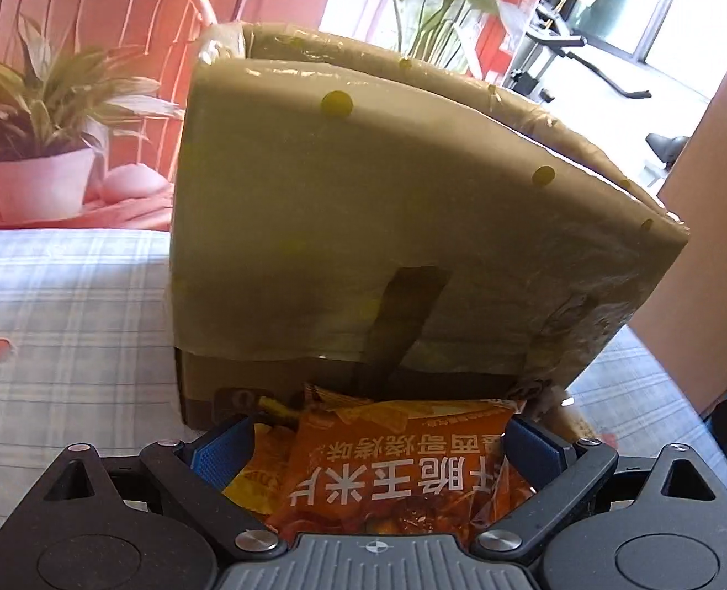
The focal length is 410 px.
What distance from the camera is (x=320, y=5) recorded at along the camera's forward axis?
1.359 feet

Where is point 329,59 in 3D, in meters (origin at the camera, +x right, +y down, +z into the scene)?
(-0.028, -0.186, 0.286)

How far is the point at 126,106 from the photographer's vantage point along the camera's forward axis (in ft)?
1.224

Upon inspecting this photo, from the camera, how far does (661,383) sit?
1.445 ft

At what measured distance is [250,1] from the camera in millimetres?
367

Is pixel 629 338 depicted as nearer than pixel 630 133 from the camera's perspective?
Yes

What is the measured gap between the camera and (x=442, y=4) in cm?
48.5

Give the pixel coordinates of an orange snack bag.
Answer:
[397,467]

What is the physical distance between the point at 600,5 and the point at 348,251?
1975 mm

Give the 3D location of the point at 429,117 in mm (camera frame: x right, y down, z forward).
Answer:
(22, -62, 133)

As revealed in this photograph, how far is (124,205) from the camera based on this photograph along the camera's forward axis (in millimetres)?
451

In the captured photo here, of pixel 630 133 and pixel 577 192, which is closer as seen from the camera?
pixel 577 192

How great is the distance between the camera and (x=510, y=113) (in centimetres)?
34.0

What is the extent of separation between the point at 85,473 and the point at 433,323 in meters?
0.168

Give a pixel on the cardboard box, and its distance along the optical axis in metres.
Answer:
(385, 213), 0.157 metres

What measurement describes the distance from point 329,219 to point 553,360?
184 mm

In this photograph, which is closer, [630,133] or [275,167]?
[275,167]

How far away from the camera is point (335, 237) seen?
0.161 m

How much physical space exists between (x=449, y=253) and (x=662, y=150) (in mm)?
965
